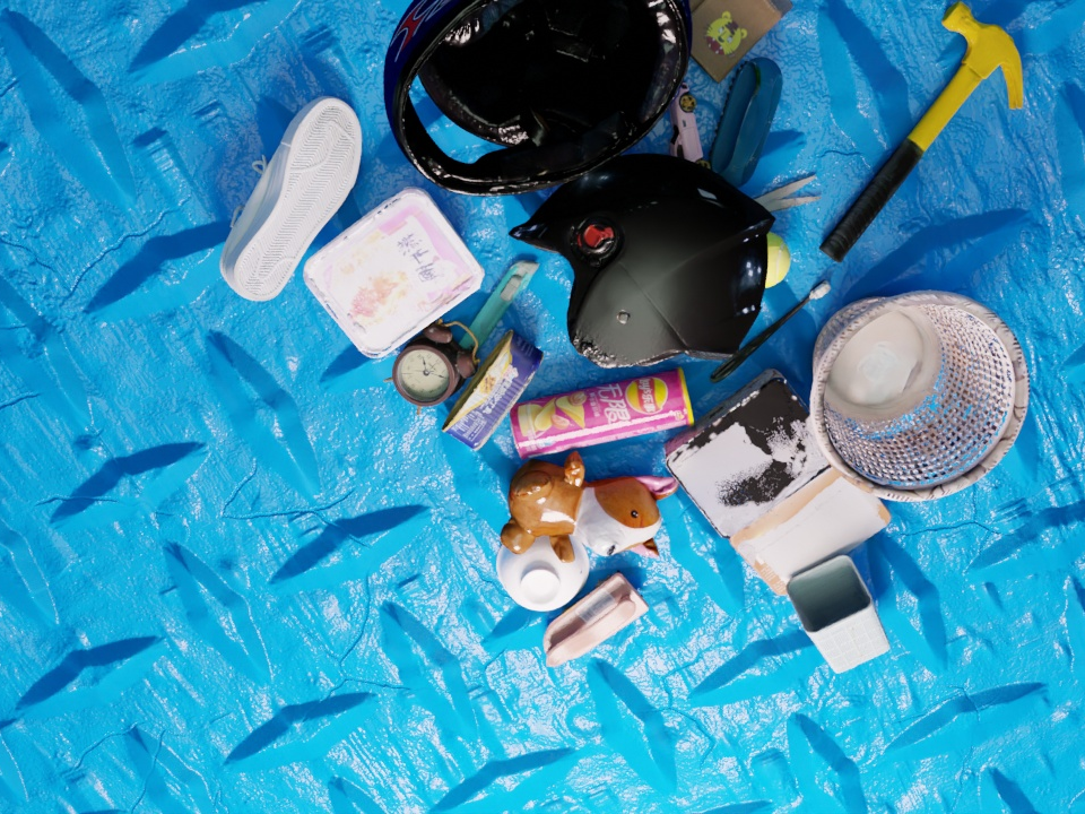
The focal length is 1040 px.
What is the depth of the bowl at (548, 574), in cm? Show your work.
Edge pixels: (496, 567), (589, 567)
Physical size across the view: about 11.7 cm
Apparent size = 589 - 496 = 93 px
Distance from the camera = focal length * physical size / apparent size = 1040 * 11.7 / 93 = 130.8 cm
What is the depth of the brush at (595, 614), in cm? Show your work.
Edge pixels: (545, 661), (639, 594)
Physical size across the view: about 14.7 cm
Apparent size = sqrt((639 - 545)^2 + (661 - 594)^2) = 115 px
Distance from the camera = focal length * physical size / apparent size = 1040 * 14.7 / 115 = 132.9 cm
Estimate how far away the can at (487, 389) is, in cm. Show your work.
Edge pixels: (529, 342), (458, 439)
Physical size across the view: about 14.2 cm
Apparent size = sqrt((529 - 458)^2 + (439 - 342)^2) = 120 px
Distance from the camera = focal length * physical size / apparent size = 1040 * 14.2 / 120 = 123.1 cm
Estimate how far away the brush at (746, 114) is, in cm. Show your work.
Edge pixels: (767, 57), (727, 180)
Physical size across the view: about 14.1 cm
Apparent size = sqrt((767 - 727)^2 + (180 - 57)^2) = 129 px
Distance from the camera = focal length * physical size / apparent size = 1040 * 14.1 / 129 = 113.7 cm
